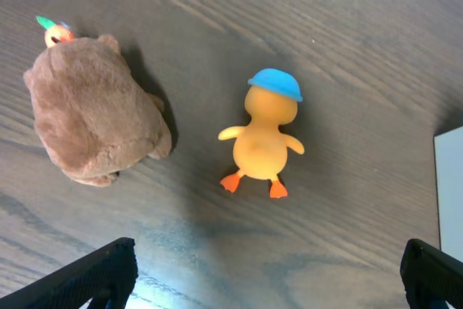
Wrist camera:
Operator: Which one is the better candidate to be covered up by placing the other over it, the blue cap at 273,80 or the brown plush?
A) the brown plush
B) the blue cap
Robot: B) the blue cap
Operator: To widen the gap between the brown plush and the blue cap at 273,80 by nudging only the blue cap at 273,80, which side of the blue cap at 273,80 do you touch, left or right, in the camera's view?
A) right
B) left
Robot: B) left
Operator: To push the brown plush off the nearer of the photo's left and right edges, which side of it do I poke, right or left?
A) left
B) right
Robot: B) right
Operator: Which should you avoid if you want the smaller object, the blue cap at 273,80 or the brown plush?
A) the blue cap
B) the brown plush
Robot: B) the brown plush
